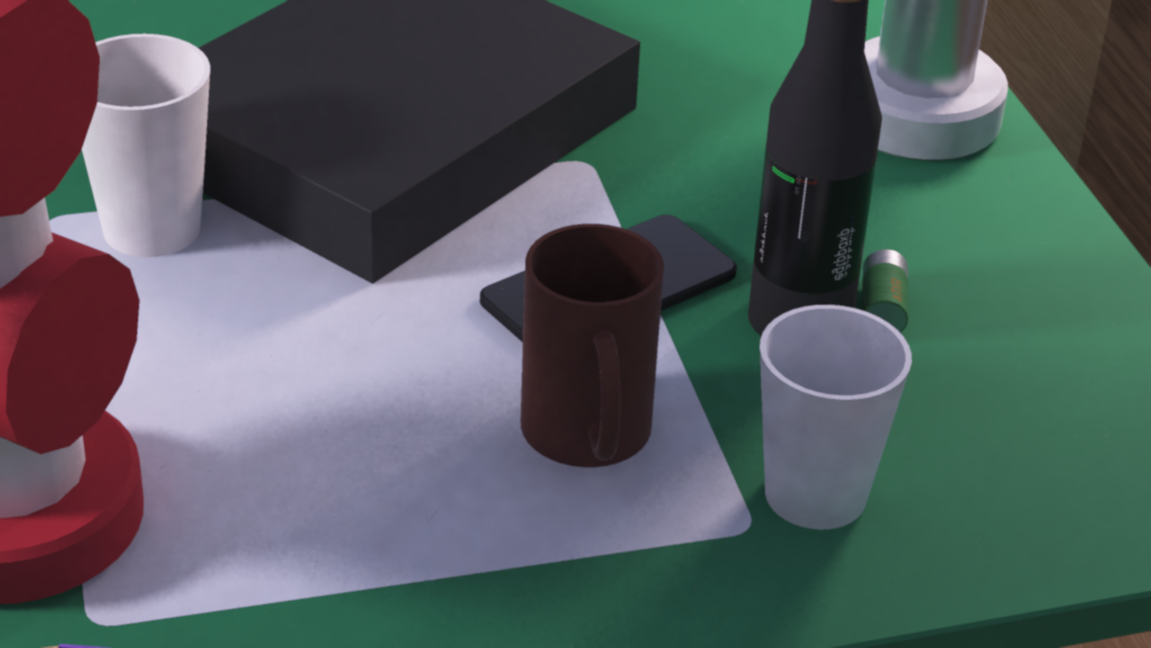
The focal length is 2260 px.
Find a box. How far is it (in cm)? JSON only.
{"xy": [401, 115], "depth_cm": 134.8}
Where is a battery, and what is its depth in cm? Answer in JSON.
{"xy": [886, 287], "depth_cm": 127.3}
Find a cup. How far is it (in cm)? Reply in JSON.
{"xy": [823, 429], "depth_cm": 110.0}
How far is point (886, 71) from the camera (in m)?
1.424
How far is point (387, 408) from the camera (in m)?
1.213
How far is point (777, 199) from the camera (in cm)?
121.7
